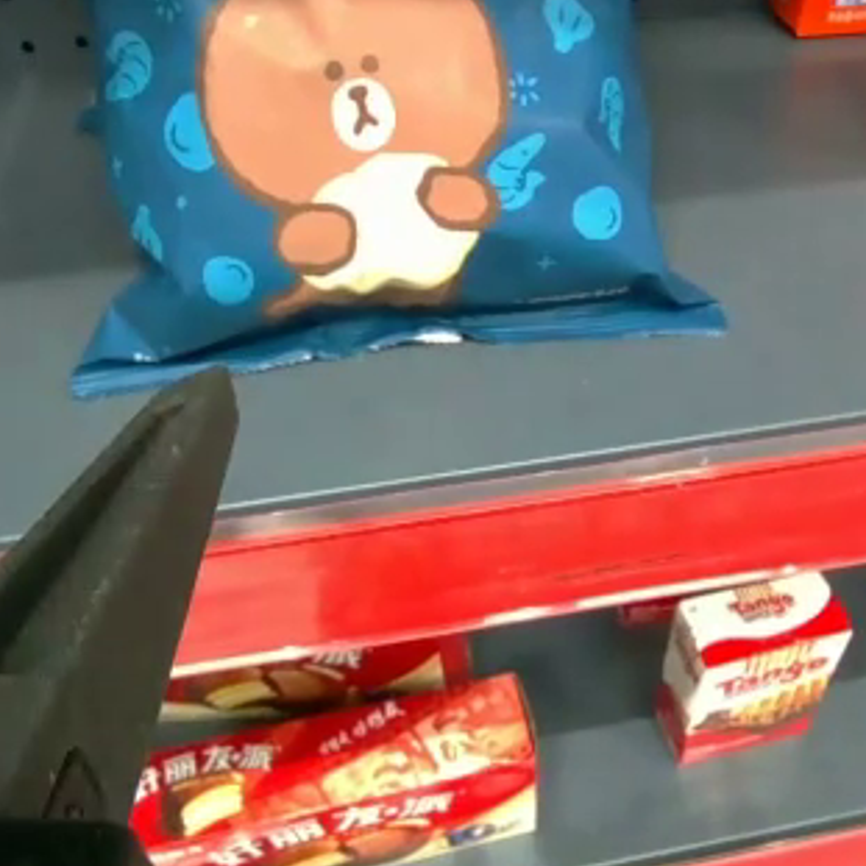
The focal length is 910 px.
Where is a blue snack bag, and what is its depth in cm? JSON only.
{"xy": [371, 121], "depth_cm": 25.1}
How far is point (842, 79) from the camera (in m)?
0.443
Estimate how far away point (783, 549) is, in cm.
30.0
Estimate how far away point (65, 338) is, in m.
0.309
